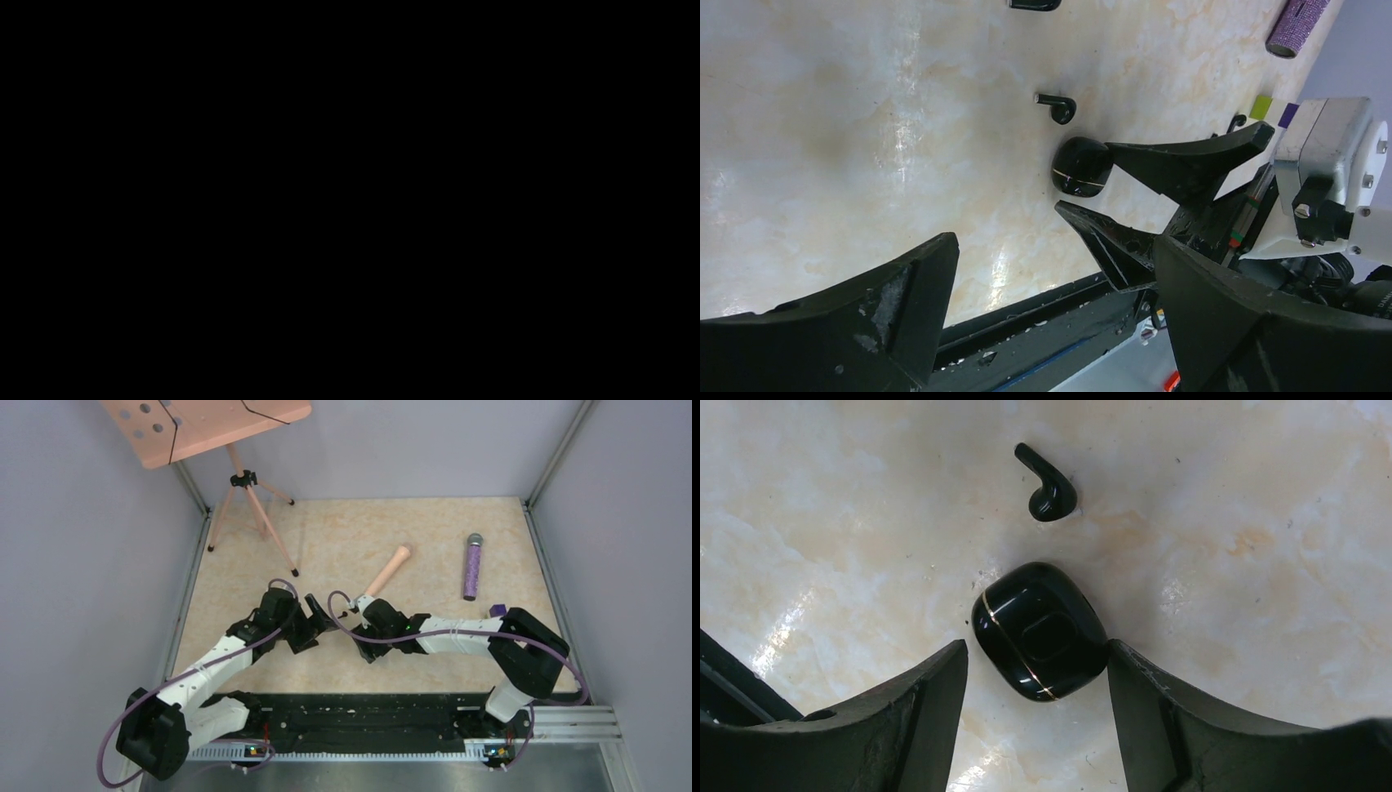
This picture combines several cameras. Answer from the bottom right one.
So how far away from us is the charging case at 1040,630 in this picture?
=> Approx. 129 millimeters.
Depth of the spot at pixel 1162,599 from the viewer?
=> Approx. 144 millimeters.
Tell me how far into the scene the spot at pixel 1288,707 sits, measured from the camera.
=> Approx. 149 millimeters.
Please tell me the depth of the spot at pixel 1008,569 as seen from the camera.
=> Approx. 149 millimeters.
